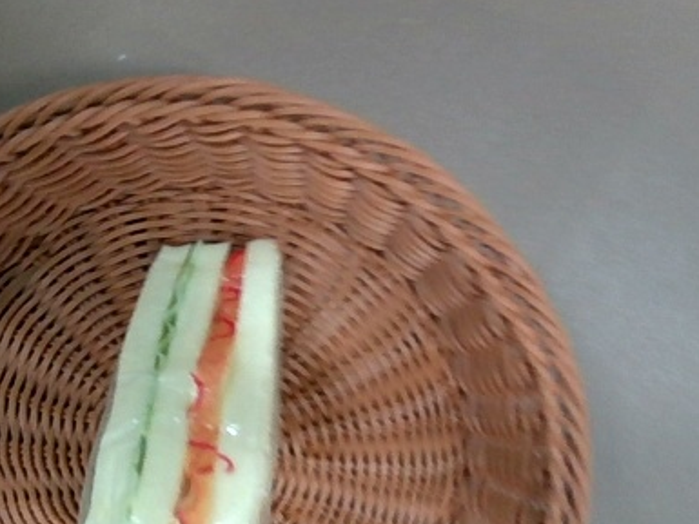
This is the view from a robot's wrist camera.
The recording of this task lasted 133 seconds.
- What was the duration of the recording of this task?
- The recording lasted 133 seconds.
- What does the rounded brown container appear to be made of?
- Woven wicker or a similar material
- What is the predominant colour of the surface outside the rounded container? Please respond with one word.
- Grey
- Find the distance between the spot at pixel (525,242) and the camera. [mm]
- 298 mm
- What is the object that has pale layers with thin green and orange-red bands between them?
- The object appears to be a sandwich.
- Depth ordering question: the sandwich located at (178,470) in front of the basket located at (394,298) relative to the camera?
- yes
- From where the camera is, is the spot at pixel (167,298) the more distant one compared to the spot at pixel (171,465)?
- yes
